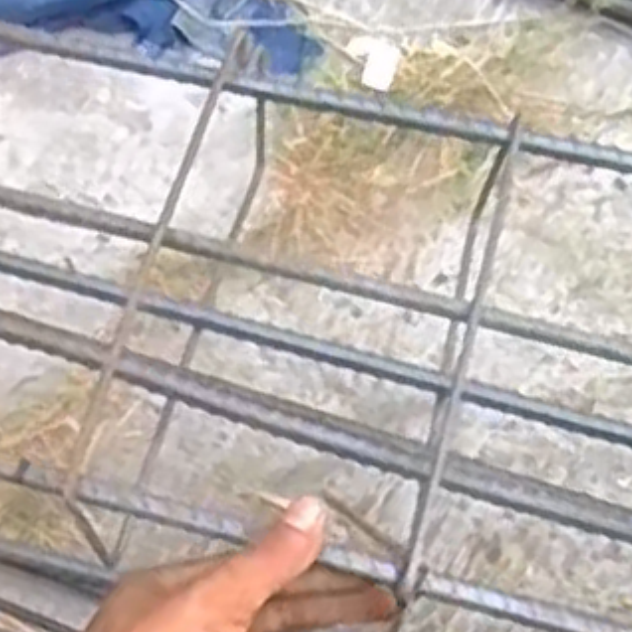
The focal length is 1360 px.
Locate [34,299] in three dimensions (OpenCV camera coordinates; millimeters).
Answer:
(-170, -10, 820)

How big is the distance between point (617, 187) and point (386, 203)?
151mm

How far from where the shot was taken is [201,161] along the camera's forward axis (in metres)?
0.873

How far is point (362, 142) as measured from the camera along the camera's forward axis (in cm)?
88.0

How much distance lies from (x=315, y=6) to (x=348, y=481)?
34.4cm

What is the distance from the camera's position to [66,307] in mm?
829

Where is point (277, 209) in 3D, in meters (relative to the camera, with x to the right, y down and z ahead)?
(-0.025, -0.068, 0.858)

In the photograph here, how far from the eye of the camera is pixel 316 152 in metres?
0.870

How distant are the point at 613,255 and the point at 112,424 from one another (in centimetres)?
33.0

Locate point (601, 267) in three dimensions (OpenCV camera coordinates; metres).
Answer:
(0.179, -0.031, 0.854)

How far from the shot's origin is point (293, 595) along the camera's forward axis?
523 mm

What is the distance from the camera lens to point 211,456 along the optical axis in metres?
0.783

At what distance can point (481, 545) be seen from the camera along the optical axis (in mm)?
759

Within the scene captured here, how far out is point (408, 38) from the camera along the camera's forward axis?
0.923 m

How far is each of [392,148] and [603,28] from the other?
182 mm

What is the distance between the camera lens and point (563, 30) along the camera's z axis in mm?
930

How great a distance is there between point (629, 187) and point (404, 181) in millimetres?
146
